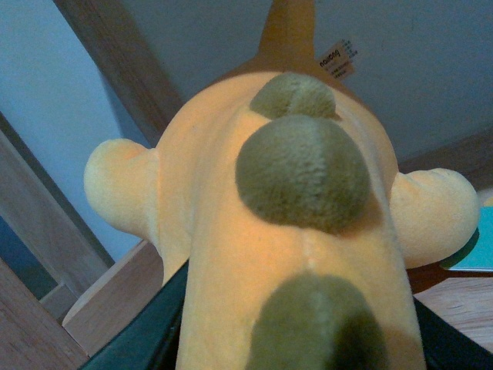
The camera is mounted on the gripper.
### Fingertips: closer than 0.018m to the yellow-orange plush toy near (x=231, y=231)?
no

